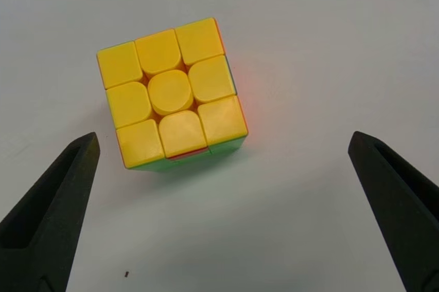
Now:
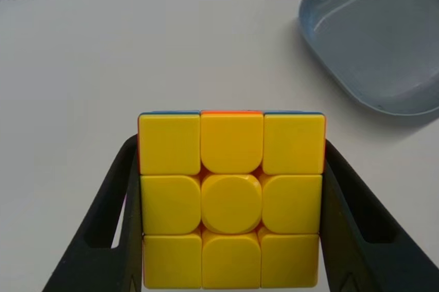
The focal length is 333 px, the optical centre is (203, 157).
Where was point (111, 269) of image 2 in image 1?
on the gripper
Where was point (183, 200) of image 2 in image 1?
moved
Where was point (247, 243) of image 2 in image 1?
moved
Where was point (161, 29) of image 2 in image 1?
out of view
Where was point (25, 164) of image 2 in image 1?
out of view
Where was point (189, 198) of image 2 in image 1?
moved
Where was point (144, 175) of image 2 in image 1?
moved
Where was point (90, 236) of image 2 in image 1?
on the gripper
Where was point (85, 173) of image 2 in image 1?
out of view
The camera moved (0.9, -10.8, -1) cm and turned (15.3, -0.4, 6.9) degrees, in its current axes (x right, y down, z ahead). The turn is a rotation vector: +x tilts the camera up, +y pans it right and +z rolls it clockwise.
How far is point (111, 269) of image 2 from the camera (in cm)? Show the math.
Same point in image 1: it moves with the camera, so can't triangulate
Estimated depth ≈ 7.6 cm
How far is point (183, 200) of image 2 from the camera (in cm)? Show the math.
Same point in image 1: it moved, so can't triangulate
Estimated depth ≈ 11.1 cm
